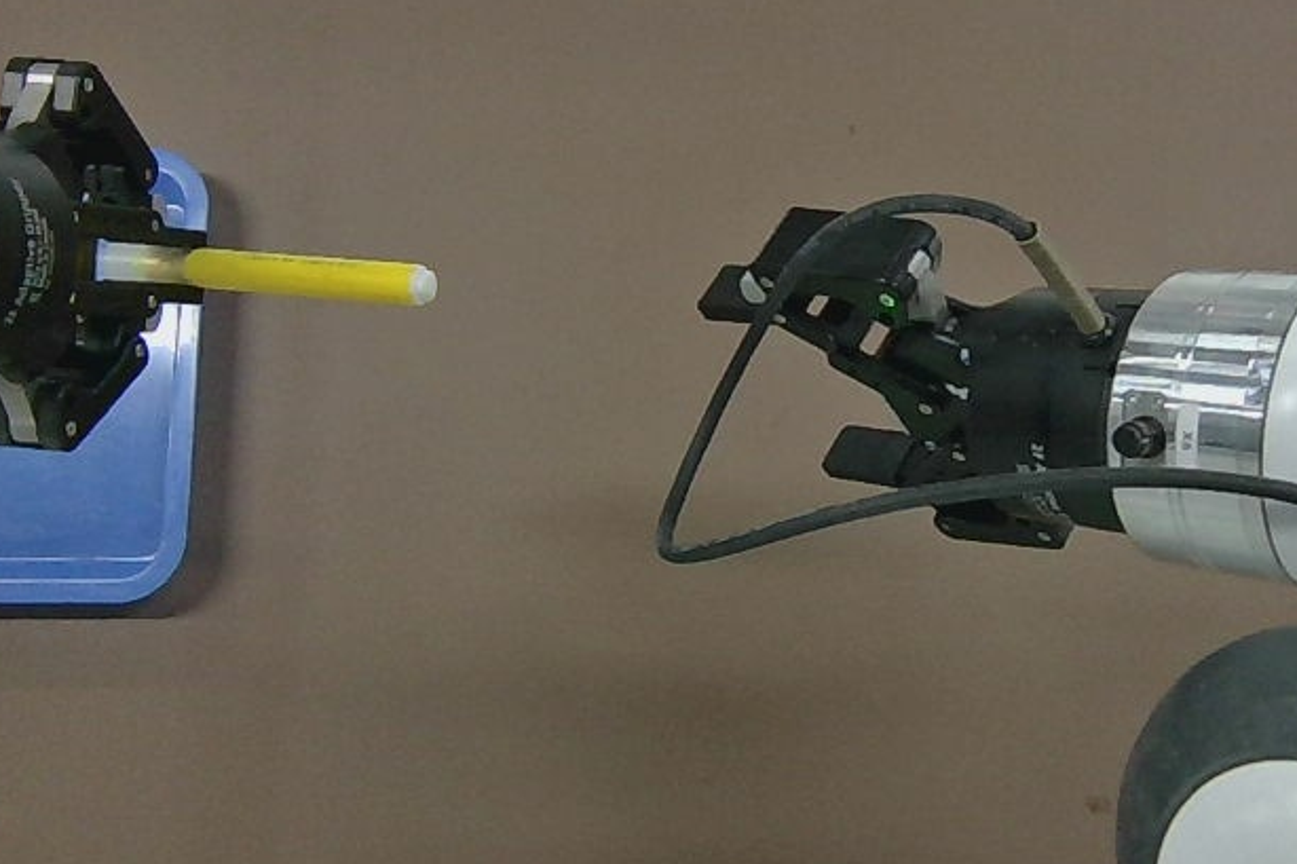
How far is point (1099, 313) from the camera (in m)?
0.432
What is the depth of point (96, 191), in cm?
49.6
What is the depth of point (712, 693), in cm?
85.4
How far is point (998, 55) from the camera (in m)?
0.922
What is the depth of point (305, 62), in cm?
90.2
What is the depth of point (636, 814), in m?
0.848
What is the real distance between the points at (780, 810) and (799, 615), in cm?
11.3
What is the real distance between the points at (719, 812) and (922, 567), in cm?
18.7
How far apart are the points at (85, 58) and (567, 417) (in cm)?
37.5
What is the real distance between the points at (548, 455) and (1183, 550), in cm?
54.4
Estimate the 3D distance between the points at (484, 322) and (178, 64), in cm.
25.1
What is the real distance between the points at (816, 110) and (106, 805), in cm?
58.6
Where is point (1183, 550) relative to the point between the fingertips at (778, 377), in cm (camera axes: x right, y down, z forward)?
12.2, 5.1, -13.9
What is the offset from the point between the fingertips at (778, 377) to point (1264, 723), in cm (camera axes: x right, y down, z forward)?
11.1, 7.4, -25.8
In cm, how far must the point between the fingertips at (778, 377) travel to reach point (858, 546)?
33.3
